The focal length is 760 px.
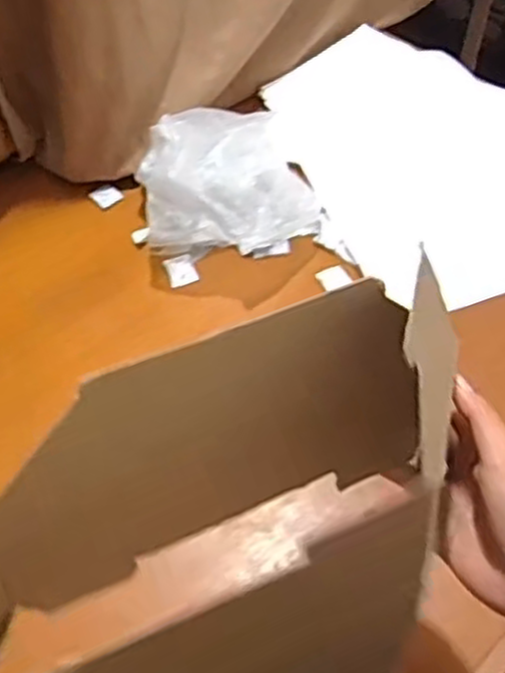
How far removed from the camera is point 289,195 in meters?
0.798

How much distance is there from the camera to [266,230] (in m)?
0.781

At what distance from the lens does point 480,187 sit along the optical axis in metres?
0.912

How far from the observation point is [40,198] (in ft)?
3.033

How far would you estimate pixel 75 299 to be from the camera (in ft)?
2.771

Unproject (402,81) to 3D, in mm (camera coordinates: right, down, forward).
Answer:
(209, -356, 1008)

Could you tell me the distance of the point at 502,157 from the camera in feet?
3.027

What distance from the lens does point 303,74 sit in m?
1.000

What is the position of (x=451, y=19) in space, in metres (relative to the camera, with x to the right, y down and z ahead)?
(0.470, -0.747, 1.682)

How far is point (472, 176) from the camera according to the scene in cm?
92.0

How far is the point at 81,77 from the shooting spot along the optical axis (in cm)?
78.0

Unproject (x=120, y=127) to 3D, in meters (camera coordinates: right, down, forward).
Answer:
(-0.153, -0.244, 0.840)
